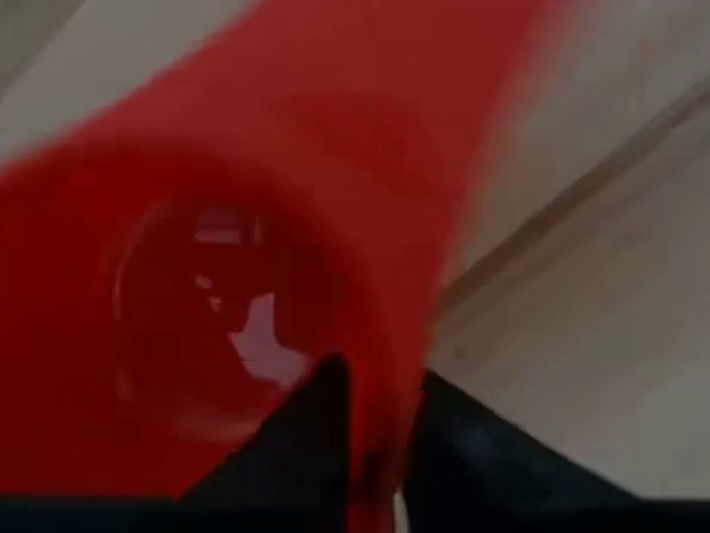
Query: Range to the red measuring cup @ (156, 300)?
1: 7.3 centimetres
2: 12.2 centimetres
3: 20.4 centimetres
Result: 2
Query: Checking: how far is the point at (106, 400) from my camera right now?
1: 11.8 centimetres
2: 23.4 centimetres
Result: 1
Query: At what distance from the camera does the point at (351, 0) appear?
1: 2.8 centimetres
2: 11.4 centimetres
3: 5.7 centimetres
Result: 2
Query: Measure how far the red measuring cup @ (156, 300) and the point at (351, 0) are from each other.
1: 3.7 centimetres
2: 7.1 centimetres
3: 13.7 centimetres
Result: 2
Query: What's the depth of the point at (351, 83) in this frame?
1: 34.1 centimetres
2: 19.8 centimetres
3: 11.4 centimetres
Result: 3
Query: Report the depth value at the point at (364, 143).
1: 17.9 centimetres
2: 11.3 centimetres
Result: 2
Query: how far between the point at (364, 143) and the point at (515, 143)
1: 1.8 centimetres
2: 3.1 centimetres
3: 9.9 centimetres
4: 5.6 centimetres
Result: 2
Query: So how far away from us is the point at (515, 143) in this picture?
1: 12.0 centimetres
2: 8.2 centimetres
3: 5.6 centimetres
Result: 1
